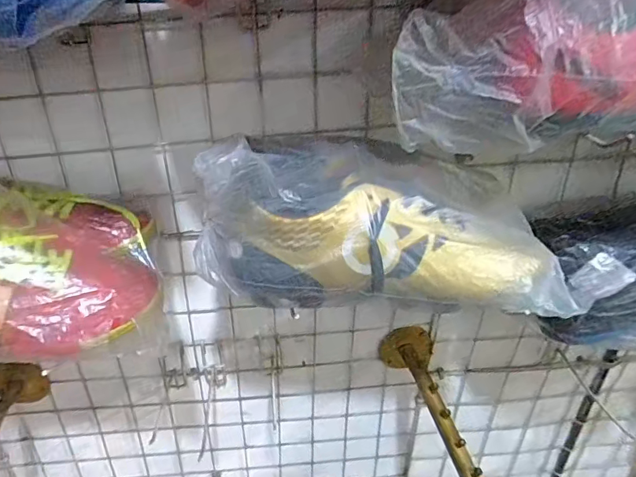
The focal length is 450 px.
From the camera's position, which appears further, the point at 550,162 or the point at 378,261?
the point at 550,162

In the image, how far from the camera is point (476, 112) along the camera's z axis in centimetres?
30.2

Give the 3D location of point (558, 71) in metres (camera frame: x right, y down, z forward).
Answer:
(0.137, -0.097, 0.284)

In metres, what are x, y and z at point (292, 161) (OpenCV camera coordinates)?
(-0.020, -0.057, 0.335)

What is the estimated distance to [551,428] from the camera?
0.74 metres

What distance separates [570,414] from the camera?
2.374 feet

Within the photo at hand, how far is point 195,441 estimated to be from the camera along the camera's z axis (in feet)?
2.10

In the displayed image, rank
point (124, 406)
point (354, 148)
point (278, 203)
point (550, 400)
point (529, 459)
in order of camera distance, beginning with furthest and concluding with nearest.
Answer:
point (529, 459)
point (550, 400)
point (124, 406)
point (354, 148)
point (278, 203)

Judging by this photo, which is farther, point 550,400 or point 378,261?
point 550,400

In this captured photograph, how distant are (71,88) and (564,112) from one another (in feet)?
1.25

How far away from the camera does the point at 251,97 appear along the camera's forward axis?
418 millimetres

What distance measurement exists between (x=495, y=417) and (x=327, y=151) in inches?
21.58

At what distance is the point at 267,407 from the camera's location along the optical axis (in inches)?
24.71

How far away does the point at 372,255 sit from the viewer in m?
0.31

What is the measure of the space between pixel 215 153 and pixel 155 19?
0.14 m

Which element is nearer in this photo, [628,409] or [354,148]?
[354,148]

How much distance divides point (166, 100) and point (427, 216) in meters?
0.26

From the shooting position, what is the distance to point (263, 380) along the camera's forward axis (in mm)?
596

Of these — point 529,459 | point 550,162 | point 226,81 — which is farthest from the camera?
point 529,459

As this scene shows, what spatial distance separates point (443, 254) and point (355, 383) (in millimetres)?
363

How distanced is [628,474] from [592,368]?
30.4 cm

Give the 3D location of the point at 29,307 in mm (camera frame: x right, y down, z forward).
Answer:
(-194, 47, 283)

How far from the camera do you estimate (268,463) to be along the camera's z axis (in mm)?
692
